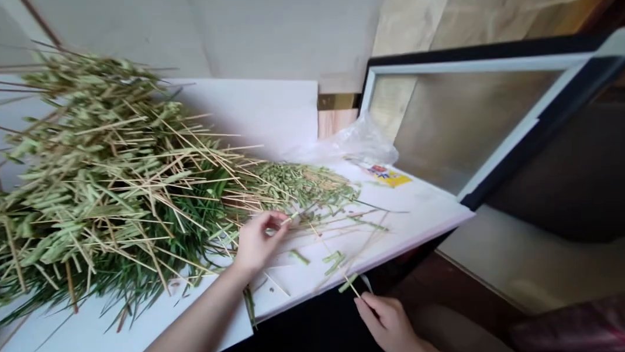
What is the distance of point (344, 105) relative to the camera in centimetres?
94.9

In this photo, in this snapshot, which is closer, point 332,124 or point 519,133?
point 519,133

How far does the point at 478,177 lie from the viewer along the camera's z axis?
454mm

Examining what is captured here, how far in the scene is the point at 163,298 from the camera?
27.8 cm

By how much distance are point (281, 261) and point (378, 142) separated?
0.526 m

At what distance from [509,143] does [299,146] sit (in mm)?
583

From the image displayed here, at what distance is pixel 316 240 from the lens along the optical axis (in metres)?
0.385

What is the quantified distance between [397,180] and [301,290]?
19.95 inches

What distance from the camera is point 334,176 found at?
25.33 inches

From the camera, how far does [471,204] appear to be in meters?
0.487

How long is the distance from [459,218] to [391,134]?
407 mm

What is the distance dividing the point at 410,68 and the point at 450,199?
1.832ft

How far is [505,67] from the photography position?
63.6 centimetres

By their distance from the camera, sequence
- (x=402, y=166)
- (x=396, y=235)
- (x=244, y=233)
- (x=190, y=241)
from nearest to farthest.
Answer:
1. (x=244, y=233)
2. (x=190, y=241)
3. (x=396, y=235)
4. (x=402, y=166)

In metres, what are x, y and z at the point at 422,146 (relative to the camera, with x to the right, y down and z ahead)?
(0.414, -0.148, 0.705)

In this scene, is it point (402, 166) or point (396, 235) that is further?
point (402, 166)

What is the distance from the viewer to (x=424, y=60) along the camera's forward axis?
601mm

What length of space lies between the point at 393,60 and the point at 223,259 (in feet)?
2.799

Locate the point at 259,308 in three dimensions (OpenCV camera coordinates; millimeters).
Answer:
(-80, 265, 270)

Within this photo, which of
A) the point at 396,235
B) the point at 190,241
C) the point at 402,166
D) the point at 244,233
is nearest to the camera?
the point at 244,233

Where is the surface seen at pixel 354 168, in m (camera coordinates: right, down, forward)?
(0.158, -0.036, 0.703)

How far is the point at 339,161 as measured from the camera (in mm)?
763

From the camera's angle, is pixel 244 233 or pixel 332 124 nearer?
pixel 244 233
